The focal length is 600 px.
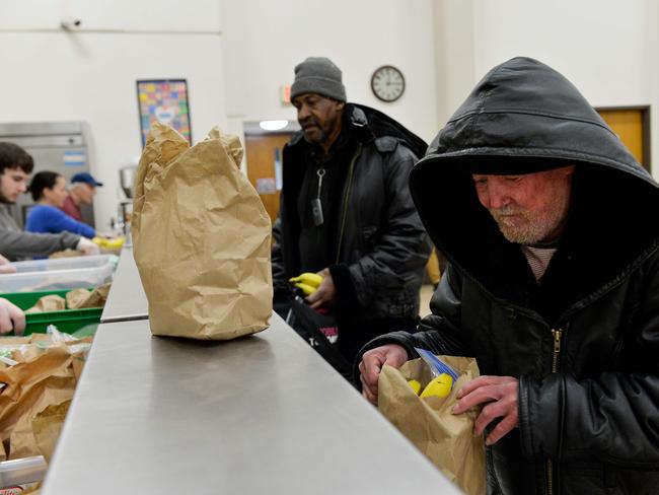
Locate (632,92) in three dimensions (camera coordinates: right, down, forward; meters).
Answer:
(3.63, -1.86, 7.18)

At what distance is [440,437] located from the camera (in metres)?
0.93

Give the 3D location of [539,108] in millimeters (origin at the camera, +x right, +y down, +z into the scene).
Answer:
(410, -272, 1166)

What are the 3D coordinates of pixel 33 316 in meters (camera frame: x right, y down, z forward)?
(-0.79, 0.19, 1.61)

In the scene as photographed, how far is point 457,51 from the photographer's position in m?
7.12

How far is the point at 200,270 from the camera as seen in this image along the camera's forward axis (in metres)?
0.89

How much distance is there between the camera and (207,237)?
35.1 inches

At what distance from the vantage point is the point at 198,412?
611mm

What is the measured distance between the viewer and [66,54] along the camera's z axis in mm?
6207

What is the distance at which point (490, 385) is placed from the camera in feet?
3.50

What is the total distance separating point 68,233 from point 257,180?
4.17 m

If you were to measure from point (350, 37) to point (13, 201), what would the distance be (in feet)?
16.2

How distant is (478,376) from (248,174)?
655 centimetres

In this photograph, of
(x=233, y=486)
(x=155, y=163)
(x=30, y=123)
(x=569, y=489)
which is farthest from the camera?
(x=30, y=123)

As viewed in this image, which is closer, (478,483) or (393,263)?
(478,483)

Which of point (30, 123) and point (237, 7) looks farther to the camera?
point (237, 7)

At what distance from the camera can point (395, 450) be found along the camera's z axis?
19.5 inches

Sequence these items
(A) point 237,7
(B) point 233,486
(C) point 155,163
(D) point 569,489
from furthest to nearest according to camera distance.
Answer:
(A) point 237,7 > (D) point 569,489 > (C) point 155,163 > (B) point 233,486

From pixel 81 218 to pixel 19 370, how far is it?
18.2 ft

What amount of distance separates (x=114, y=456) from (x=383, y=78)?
7432 mm

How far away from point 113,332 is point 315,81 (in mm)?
1886

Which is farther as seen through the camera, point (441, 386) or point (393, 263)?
point (393, 263)

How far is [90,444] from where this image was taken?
1.73 ft
